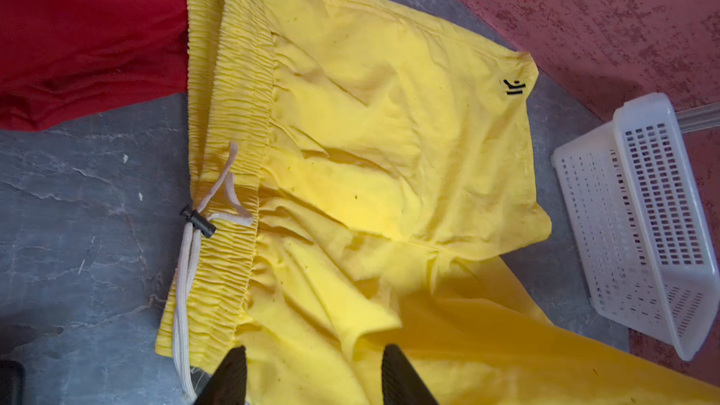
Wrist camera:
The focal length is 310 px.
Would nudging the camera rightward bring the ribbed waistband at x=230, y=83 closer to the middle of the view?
no
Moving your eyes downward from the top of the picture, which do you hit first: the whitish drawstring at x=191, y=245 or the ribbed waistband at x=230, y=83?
the ribbed waistband
